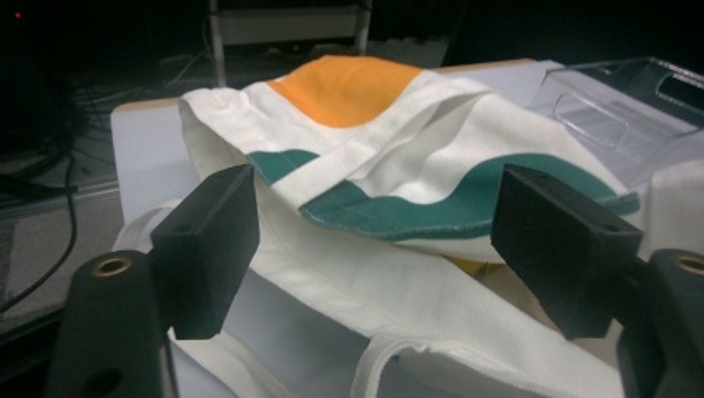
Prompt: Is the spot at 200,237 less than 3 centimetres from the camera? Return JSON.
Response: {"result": false}

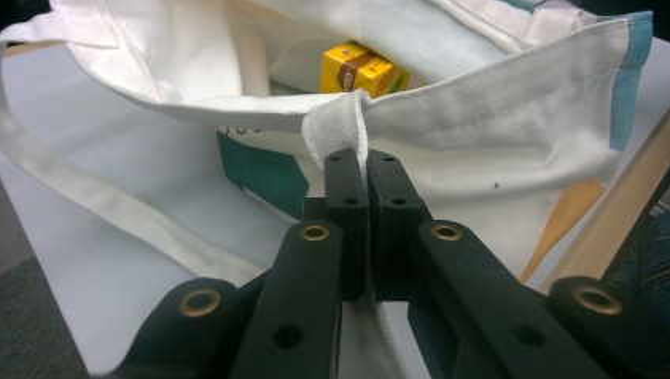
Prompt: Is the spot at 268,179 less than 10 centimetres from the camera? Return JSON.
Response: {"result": false}

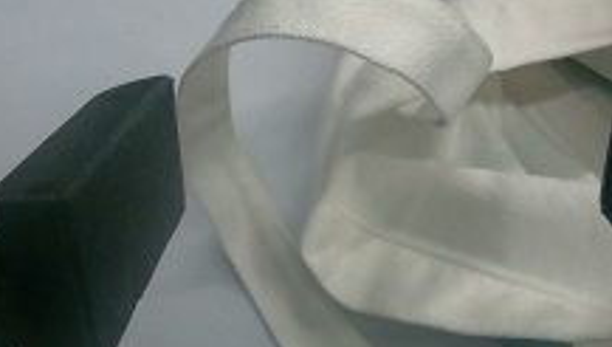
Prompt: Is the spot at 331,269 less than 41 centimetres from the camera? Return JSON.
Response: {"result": true}

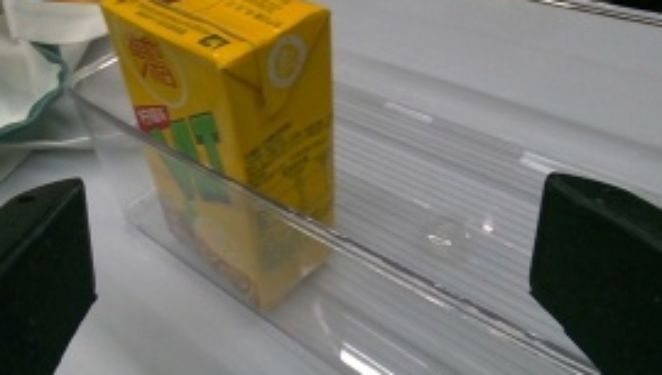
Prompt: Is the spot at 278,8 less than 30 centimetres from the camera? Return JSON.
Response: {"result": true}

